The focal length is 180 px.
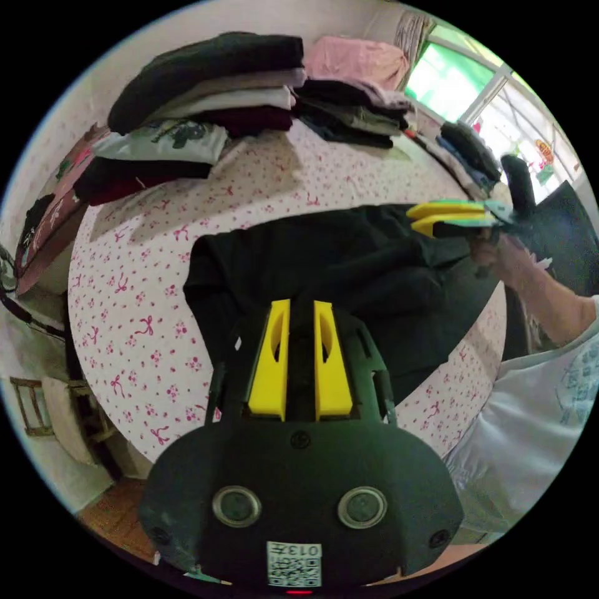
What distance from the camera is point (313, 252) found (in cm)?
25.2

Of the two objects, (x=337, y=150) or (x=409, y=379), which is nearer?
(x=409, y=379)

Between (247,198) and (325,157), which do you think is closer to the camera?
(247,198)

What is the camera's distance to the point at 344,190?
1.028 feet

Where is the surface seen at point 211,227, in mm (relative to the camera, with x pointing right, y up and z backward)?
(-142, 119, -238)

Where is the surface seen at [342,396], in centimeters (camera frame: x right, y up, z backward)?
(1.6, -3.7, -6.4)

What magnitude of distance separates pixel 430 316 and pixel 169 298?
0.41 meters

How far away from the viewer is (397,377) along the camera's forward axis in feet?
0.73

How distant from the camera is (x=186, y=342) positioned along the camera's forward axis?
7.50 inches

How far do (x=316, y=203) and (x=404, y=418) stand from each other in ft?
1.29

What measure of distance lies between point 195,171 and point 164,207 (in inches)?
3.36

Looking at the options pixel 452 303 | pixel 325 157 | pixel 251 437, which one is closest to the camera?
pixel 251 437

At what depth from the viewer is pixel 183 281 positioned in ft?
0.68

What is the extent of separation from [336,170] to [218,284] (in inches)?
14.13

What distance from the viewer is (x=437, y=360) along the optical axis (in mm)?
239

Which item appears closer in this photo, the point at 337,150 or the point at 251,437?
the point at 251,437

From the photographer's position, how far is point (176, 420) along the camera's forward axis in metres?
0.16

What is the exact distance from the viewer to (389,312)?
245mm

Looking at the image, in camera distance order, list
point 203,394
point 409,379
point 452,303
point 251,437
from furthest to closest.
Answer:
point 452,303, point 409,379, point 203,394, point 251,437

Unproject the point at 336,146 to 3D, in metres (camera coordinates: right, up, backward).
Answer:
(0.097, 0.439, -0.370)

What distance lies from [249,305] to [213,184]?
9.94 inches

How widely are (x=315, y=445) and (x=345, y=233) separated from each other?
287 mm

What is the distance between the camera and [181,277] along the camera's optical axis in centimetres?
20.9
